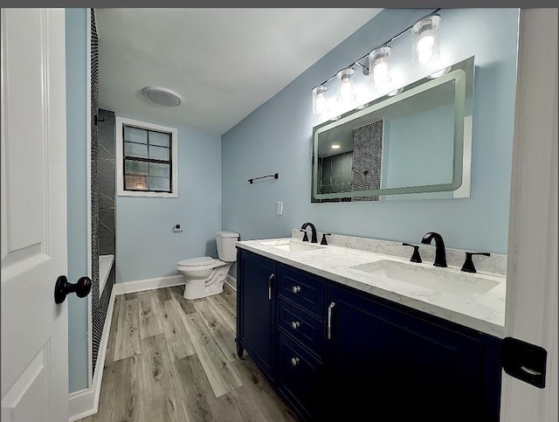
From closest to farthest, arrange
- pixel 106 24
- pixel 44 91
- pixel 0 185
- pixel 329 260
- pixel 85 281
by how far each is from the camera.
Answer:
pixel 0 185
pixel 44 91
pixel 85 281
pixel 329 260
pixel 106 24

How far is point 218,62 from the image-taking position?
1899 millimetres

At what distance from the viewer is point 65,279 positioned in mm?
605

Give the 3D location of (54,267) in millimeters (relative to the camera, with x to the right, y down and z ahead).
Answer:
(-546, 138, 556)

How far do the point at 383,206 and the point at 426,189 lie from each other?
265 mm

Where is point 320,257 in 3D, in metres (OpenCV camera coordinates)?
(0.23, 0.26, 1.26)

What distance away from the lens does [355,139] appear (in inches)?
62.6

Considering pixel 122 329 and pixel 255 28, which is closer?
pixel 255 28

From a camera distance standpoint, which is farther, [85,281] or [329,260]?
[329,260]

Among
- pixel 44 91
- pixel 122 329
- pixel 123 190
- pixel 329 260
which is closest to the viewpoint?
pixel 44 91

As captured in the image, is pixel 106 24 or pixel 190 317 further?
pixel 190 317

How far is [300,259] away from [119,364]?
5.21ft

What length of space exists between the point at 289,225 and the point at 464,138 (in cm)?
145

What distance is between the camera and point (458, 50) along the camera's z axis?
42.8 inches

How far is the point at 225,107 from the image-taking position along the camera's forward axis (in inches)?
107

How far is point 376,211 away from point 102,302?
221cm

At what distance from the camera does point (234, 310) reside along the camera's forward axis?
2.53 m

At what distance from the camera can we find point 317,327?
106cm

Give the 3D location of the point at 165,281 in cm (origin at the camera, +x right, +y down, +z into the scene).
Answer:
(-162, 100, 325)

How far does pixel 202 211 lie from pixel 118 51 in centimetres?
217

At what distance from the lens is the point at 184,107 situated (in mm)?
2732

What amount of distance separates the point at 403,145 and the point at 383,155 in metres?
0.13

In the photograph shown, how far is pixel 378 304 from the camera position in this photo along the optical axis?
80 centimetres
